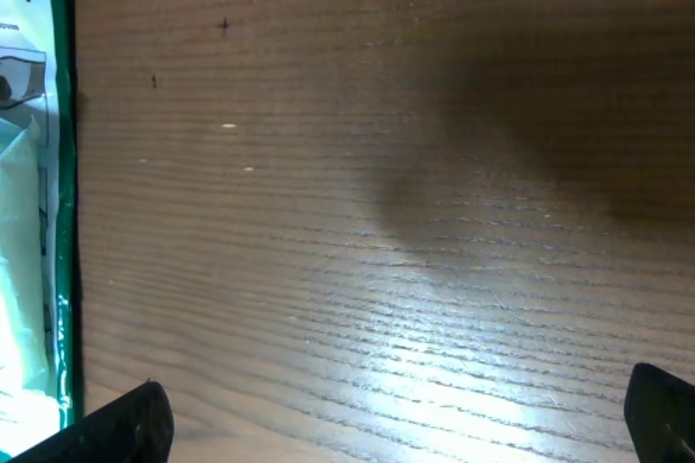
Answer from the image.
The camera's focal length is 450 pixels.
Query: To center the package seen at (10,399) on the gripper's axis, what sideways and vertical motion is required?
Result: The gripper should go 18.4 centimeters left and 8.6 centimeters down.
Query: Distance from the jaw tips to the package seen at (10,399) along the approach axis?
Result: 9.5 centimeters in the pointing direction.
